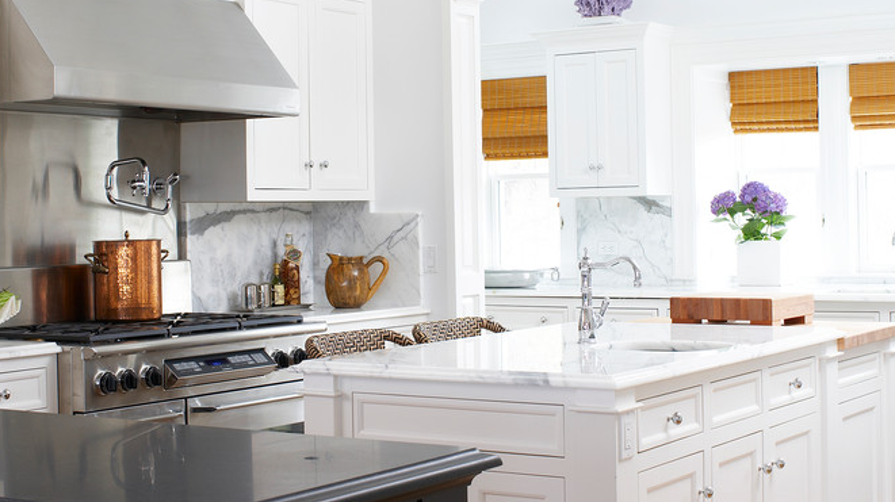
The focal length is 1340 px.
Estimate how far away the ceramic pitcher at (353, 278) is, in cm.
569.9
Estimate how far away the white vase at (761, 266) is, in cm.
566.4
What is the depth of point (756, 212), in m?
5.555
